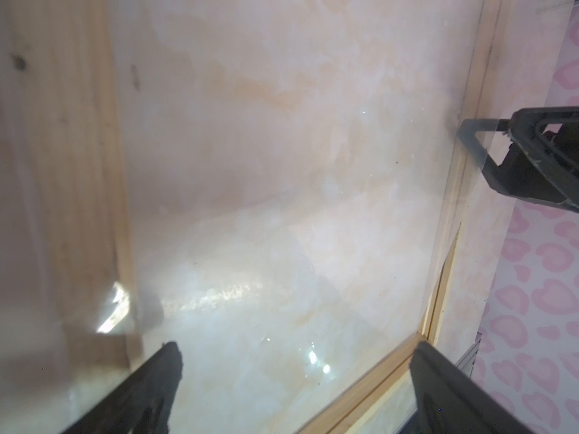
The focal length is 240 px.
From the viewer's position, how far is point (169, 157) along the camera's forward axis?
0.096 meters

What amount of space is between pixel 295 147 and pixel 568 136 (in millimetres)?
225

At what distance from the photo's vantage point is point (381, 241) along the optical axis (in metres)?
0.209

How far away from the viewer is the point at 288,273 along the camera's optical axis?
0.490 feet

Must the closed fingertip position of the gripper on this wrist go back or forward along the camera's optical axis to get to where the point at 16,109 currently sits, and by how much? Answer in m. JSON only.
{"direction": "back", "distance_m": 0.024}

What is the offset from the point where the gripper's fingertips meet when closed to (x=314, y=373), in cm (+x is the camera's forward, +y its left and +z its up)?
(9.6, -1.8, -6.4)

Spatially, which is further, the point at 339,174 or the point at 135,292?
the point at 339,174

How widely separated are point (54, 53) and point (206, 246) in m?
0.077

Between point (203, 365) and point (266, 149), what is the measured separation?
109 millimetres

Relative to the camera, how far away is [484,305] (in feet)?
1.822

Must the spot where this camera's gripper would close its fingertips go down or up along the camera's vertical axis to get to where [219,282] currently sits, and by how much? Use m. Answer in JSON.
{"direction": "up", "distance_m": 0.020}

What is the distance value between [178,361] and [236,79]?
0.360 ft

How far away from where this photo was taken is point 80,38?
0.244 ft

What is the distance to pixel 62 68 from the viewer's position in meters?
0.074

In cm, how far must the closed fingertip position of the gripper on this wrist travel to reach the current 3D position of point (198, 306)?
5.2

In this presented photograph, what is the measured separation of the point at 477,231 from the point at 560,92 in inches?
16.08

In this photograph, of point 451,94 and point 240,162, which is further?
point 451,94

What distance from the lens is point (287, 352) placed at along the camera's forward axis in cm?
16.5

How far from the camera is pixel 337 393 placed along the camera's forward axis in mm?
219

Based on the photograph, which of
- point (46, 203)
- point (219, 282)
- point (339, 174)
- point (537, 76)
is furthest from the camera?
point (537, 76)

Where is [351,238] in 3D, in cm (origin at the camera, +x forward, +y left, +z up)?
(18.1, -4.7, -1.5)

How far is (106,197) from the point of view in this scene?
8.7cm

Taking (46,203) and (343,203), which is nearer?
(46,203)

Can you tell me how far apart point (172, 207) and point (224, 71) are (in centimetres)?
5.7

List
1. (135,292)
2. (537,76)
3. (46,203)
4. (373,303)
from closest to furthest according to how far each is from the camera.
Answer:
(46,203), (135,292), (373,303), (537,76)

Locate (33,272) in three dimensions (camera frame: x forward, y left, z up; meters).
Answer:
(0.080, 0.083, -0.017)

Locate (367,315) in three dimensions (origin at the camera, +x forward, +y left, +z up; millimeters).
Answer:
(223, -72, -85)
